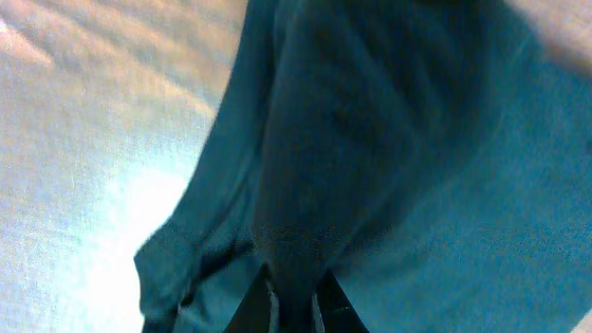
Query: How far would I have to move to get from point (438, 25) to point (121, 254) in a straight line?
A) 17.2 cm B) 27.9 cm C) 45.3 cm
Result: A
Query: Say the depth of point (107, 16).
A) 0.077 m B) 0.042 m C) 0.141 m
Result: C
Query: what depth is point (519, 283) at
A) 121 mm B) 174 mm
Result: B
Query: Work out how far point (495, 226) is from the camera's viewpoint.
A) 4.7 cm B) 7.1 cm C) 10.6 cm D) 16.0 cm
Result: D
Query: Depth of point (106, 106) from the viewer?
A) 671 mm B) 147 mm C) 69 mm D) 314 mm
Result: B
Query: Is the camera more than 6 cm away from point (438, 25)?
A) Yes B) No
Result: A
